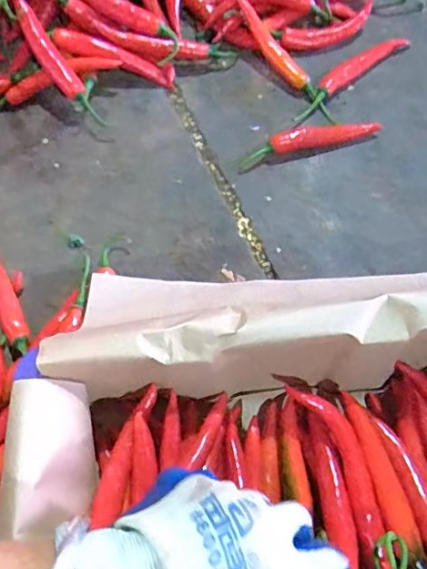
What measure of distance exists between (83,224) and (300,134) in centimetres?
22.7

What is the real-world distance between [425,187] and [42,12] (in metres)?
0.425

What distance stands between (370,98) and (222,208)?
194 millimetres

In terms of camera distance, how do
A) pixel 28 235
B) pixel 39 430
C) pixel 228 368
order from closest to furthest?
pixel 39 430, pixel 228 368, pixel 28 235

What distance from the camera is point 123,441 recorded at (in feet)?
1.165

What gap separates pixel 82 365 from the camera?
0.319 metres

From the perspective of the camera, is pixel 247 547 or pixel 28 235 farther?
pixel 28 235

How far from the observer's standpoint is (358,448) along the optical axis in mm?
360

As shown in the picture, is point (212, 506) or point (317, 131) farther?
point (317, 131)

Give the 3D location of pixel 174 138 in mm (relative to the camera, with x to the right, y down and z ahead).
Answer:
(-39, -146, 526)

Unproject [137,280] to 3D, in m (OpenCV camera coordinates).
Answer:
(-0.067, -0.003, 0.462)

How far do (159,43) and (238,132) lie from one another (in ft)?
0.389

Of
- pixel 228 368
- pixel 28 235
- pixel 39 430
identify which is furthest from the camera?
pixel 28 235

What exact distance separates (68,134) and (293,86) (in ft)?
0.761

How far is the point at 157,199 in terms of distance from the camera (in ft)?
1.642

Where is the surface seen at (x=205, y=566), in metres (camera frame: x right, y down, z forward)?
(-0.004, 0.133, 0.244)

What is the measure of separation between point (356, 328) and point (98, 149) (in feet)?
1.078

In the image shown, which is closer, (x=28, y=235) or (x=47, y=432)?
(x=47, y=432)

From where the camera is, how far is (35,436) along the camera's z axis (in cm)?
31.1

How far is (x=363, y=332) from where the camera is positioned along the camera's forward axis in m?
0.315

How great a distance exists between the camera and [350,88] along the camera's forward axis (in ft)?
1.758

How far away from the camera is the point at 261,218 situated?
49.5 cm

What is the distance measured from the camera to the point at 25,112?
0.532m
